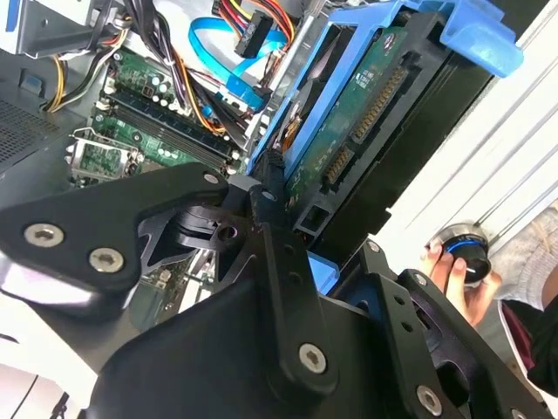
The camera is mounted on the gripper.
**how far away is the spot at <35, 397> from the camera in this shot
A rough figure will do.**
Somewhere near 49 in.

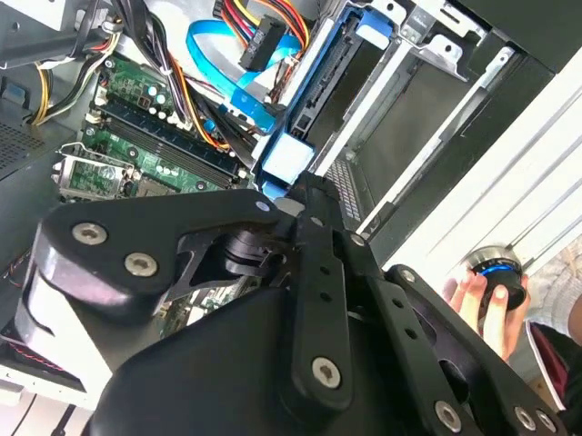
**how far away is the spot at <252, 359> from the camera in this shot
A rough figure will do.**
Somewhere near 3 in.

